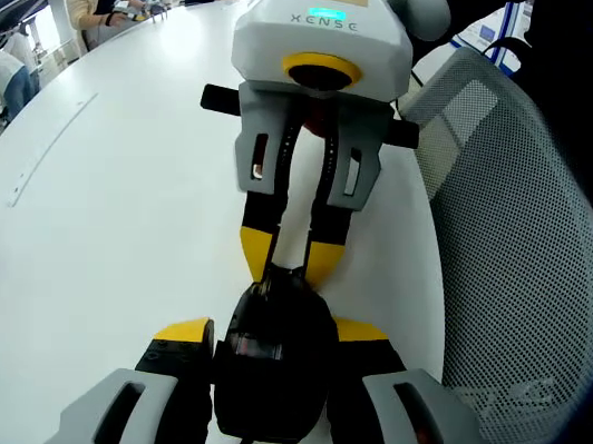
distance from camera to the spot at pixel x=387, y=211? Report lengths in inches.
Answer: 8.6 in.
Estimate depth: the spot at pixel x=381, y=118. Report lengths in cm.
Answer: 11.9 cm.
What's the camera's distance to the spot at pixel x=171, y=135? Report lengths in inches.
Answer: 9.7 in.
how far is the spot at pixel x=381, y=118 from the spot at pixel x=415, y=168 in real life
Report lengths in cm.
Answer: 16.5 cm.
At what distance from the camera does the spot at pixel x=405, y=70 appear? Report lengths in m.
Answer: 0.065 m.
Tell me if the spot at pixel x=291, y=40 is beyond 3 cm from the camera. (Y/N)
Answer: Y.
